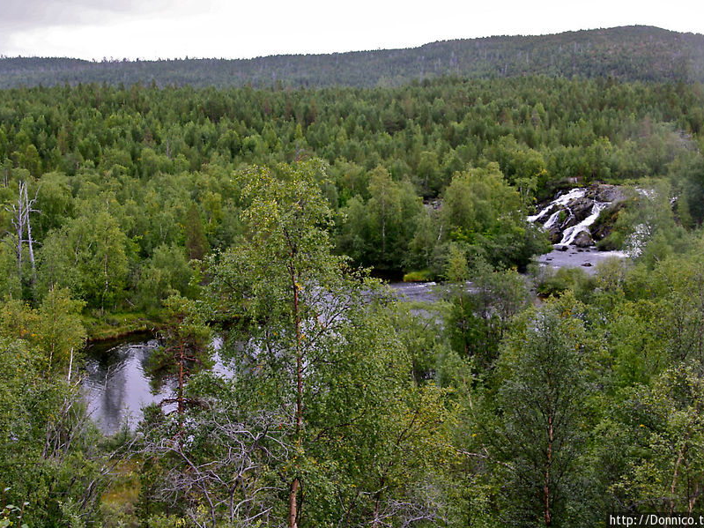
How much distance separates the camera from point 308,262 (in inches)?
577

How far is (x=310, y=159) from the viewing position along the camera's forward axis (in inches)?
575

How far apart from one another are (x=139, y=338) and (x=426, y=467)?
43195 mm

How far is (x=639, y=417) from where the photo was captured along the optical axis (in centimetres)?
1950

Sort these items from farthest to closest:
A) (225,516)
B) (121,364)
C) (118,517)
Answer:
(121,364)
(118,517)
(225,516)

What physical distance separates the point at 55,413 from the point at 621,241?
68392mm

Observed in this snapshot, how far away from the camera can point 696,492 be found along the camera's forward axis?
16217 mm

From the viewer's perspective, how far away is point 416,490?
53.0ft

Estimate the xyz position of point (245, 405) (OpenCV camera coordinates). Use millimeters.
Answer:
(-2512, 3326, 13741)

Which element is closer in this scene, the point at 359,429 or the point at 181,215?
the point at 359,429

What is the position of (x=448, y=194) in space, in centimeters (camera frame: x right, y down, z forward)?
(1264, -915, 7598)

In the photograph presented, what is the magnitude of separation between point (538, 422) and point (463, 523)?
412cm

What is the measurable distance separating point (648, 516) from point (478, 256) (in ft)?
139

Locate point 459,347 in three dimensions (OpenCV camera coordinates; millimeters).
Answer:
(7573, 5892, 40649)

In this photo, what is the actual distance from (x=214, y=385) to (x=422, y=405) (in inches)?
265

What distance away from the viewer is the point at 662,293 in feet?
122

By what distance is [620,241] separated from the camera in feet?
236

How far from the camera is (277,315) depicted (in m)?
14.4

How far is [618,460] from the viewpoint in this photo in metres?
18.7

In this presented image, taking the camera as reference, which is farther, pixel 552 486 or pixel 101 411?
pixel 101 411

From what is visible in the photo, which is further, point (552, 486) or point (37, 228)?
point (37, 228)

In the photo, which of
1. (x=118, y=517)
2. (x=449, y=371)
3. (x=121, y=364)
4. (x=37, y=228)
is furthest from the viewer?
(x=37, y=228)

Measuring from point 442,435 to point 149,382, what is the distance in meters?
26.5
